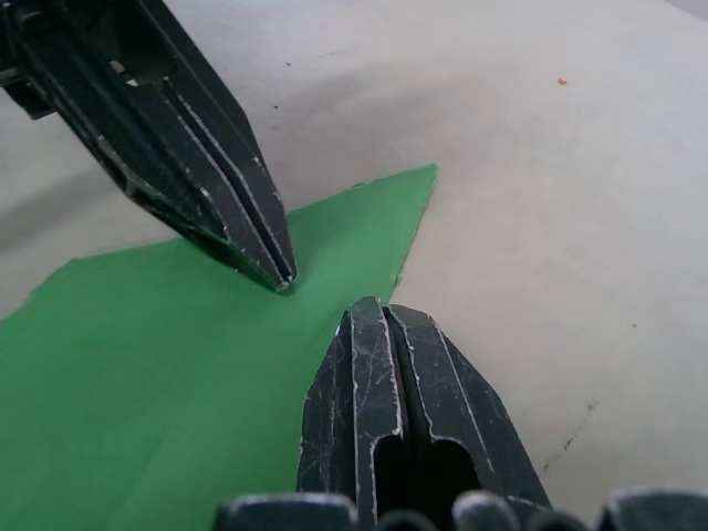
The camera sees the spot at pixel 361,43 at a depth of 17.1 centimetres.
The Euclidean distance from the spot at pixel 138,310 to the spot at pixel 169,204 measures 3.0 centimetres.
Comparing the spot at pixel 138,310 with the spot at pixel 481,441, the nearer to the camera is the spot at pixel 481,441.
The camera sees the spot at pixel 169,204 at a depth of 9.5 centimetres.
In this image, the depth of the spot at pixel 586,121 is roughly 15.1 centimetres.
Of the spot at pixel 466,187 and the spot at pixel 83,298, the more distant from the viewpoint is the spot at pixel 466,187.
The spot at pixel 83,298 lies at a distance from the spot at pixel 466,187 of about 10.8 centimetres.
